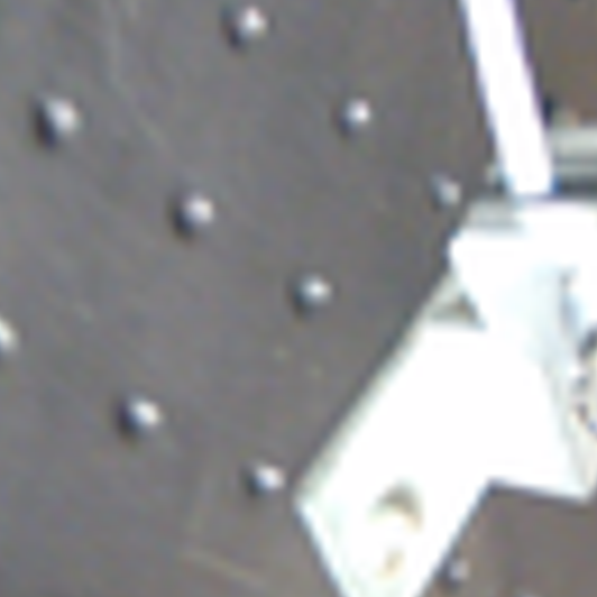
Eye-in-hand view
how far the point at (32, 215) from the point at (105, 592)
Give it in centimetres. Looks like 4.3 cm.
What is the distance between the point at (13, 234) and the point at (436, 473), measured point to point? Give it in centimetres. The distance is about 8.6 cm.
Say which is more distant from the camera: the point at (592, 68) or the point at (105, 592). My answer is the point at (592, 68).
Depth estimate for the point at (13, 234), please. Give it in centimetres. Looks like 13.2 cm.
Between the point at (261, 583) and the point at (592, 68), what's the distance? Give it in centimetres. Somewhere around 11.5 cm.
Compared with the point at (32, 215), is the point at (261, 583) farther from the camera? yes
Would you say the point at (436, 473) sits under 8.1 cm away from the camera? no
Estimate the camera's range to the point at (381, 114). Give it in centimetres. The depth is 17.2 cm.
